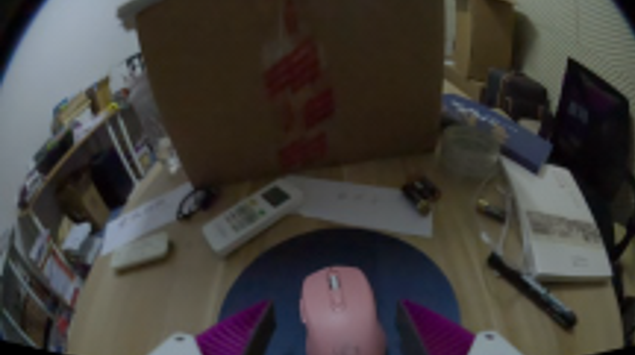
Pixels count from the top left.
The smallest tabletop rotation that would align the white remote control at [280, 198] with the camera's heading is 54 deg.
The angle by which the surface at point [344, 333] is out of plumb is 86 deg.
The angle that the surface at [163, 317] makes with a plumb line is 90 deg.
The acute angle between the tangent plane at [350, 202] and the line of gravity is 89 deg.
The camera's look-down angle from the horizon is 36 deg.
